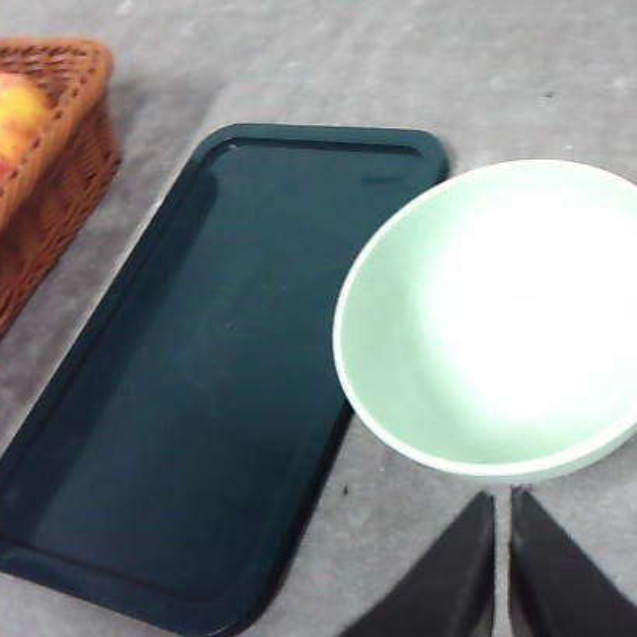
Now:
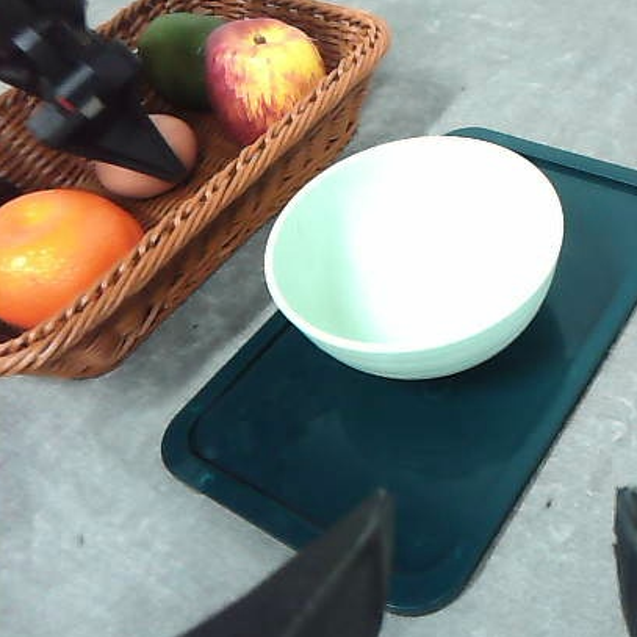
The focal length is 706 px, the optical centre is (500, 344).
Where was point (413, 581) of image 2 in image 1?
[217, 605]
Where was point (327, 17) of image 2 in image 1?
[50, 53]
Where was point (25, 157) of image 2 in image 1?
out of view
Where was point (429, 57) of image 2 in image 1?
[185, 62]
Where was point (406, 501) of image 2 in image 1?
[203, 528]
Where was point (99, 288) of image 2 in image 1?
out of view
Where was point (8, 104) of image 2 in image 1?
out of view
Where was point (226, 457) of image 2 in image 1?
[27, 532]
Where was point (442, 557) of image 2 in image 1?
[243, 574]
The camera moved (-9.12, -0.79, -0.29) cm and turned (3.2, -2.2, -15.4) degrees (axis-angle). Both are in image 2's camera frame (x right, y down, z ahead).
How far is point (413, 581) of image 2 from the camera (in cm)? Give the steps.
Same point in image 1: (217, 605)
Lens distortion: small
Without the rotation = (217, 605) rotated by (-3.2, 2.2, 15.4) degrees = (178, 564)
Parallax in x = 178 − 413 = -235 px
Pixels from centre = 178 − 500 = -322 px
Depth = (focal length × move right − pixels from centre × move ahead) ÷ parallax = (706 × (-9.12) − (-322) × (-0.29)) ÷ (-235) = (-6438.72 − 93.38) ÷ (-235) = -6532.1 ÷ (-235) = 27.8 cm
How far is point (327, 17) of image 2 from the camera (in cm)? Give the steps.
Same point in image 1: (50, 53)
Lens distortion: small
Without the rotation = (50, 53) rotated by (-3.2, 2.2, 15.4) degrees = (181, 4)
Parallax in x = 181 − 327 = -146 px
Pixels from centre = 181 − 500 = -319 px
Depth = (focal length × move right − pixels from centre × move ahead) ÷ parallax = (706 × (-9.12) − (-319) × (-0.29)) ÷ (-146) = (-6438.72 − 92.51) ÷ (-146) = -6531.23 ÷ (-146) = 44.7 cm
